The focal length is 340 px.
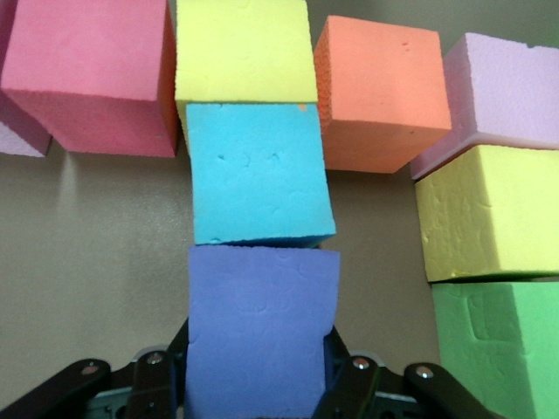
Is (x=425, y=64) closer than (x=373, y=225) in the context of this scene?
Yes

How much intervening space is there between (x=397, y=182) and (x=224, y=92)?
12.7cm

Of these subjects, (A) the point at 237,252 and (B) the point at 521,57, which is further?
(B) the point at 521,57

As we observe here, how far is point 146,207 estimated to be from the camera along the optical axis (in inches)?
7.37

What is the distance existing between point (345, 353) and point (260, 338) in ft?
0.10

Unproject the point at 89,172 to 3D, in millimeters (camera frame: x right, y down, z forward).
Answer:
(-107, -23, 187)

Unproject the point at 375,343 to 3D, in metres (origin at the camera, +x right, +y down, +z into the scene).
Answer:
(0.052, 0.073, 0.190)

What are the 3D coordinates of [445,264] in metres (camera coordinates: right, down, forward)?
(0.091, 0.028, 0.188)

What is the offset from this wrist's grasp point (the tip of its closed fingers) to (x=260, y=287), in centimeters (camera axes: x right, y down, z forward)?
(0.2, -3.4, -3.5)

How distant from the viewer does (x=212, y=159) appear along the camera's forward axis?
0.452 ft

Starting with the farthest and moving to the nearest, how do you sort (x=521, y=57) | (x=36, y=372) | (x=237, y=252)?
(x=521, y=57) → (x=36, y=372) → (x=237, y=252)

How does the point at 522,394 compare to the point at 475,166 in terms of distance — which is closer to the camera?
the point at 522,394

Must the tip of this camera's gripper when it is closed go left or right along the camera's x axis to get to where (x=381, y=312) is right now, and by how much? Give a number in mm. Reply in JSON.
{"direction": "right", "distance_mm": 68}

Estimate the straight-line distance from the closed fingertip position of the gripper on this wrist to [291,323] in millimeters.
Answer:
43

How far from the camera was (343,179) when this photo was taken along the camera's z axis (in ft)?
0.70

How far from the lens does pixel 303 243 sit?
14.6cm

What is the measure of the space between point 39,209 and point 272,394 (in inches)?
6.00

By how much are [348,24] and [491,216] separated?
11.6 cm

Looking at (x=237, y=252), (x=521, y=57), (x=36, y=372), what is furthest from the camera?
(x=521, y=57)

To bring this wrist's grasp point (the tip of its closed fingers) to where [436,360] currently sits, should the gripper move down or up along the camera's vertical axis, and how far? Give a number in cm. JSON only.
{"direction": "down", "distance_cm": 2.2}

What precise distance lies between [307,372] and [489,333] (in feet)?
0.32

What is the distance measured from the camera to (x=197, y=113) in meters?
0.14

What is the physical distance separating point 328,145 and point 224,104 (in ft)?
0.20

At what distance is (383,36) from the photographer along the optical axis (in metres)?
0.17

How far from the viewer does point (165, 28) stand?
0.501 ft

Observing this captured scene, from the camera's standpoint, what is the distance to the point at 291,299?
0.13 metres

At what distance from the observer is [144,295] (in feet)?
0.58
